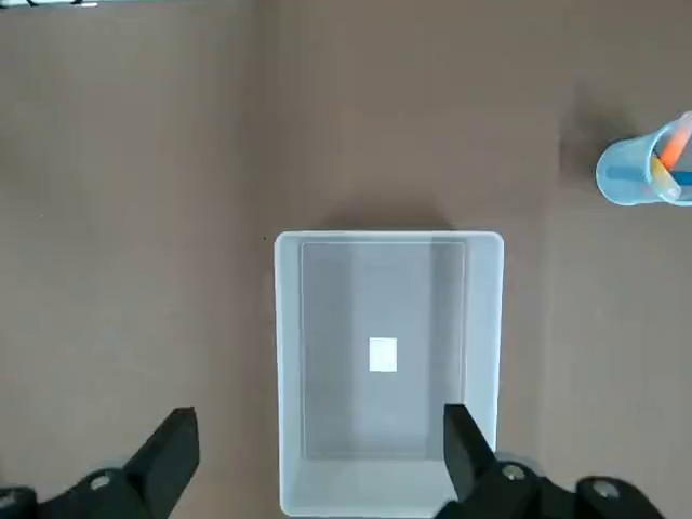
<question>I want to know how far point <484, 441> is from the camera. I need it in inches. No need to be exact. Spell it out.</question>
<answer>four inches</answer>
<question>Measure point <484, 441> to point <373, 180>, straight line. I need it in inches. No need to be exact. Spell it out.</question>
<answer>seventeen inches</answer>
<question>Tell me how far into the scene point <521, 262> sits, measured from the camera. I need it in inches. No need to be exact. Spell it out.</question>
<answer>twenty-one inches</answer>
